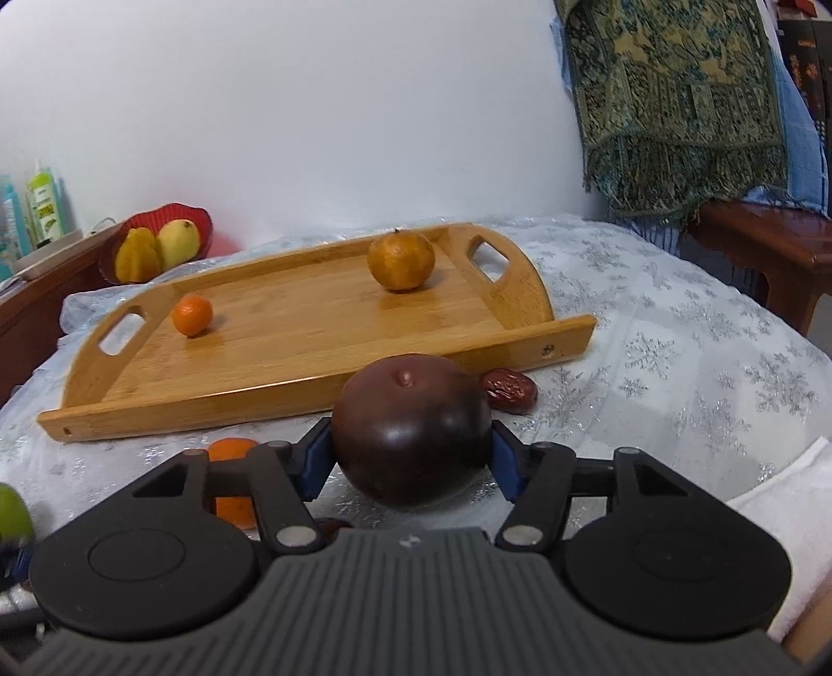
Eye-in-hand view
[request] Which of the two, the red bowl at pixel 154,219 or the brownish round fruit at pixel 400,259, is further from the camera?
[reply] the red bowl
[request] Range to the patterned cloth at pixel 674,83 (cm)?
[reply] 49 cm
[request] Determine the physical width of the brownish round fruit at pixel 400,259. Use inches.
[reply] 2 in
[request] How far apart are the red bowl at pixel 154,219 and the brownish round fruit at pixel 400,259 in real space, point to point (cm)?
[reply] 61 cm
